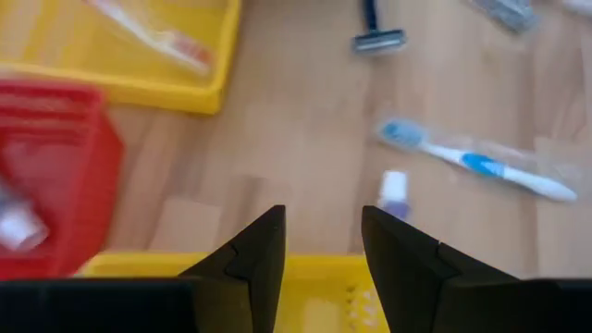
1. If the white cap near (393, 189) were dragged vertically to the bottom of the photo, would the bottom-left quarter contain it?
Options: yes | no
no
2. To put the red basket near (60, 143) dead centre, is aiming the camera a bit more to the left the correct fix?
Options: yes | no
yes
